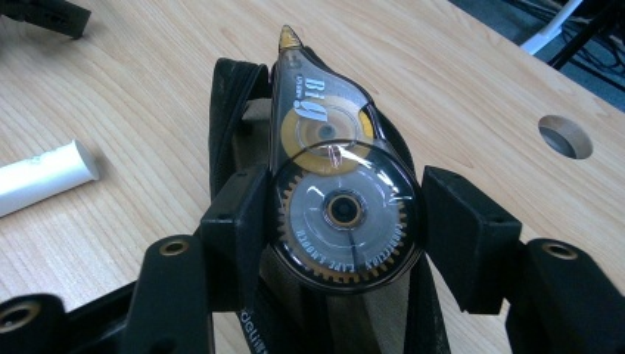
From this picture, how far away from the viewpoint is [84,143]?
213 millimetres

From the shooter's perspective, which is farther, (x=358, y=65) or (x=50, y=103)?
(x=358, y=65)

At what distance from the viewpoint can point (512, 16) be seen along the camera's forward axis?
4.997ft

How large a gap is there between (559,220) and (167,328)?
0.283 m

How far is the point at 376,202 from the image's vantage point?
90mm

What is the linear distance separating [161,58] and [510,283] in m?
0.282

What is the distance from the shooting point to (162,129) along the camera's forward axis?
22.7 cm

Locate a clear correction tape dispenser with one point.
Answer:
(342, 205)

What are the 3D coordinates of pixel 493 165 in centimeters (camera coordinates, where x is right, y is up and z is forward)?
(14.6, 0.8, 25.7)

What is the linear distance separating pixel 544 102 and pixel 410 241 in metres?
0.308

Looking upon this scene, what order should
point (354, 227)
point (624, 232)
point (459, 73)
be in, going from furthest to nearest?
1. point (459, 73)
2. point (624, 232)
3. point (354, 227)

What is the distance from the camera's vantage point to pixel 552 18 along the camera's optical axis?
1540 millimetres

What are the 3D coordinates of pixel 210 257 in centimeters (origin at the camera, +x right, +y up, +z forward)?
(-2.2, -1.7, 6.9)

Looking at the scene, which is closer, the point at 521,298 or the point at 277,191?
the point at 521,298

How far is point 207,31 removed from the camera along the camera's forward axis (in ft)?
0.938

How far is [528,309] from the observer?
6.4 cm

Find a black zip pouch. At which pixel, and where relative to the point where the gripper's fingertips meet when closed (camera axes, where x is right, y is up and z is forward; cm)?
[229,95], offset (-5.1, 4.8, 4.9)

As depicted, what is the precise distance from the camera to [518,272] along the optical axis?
0.223 ft

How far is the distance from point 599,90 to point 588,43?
1.118 feet
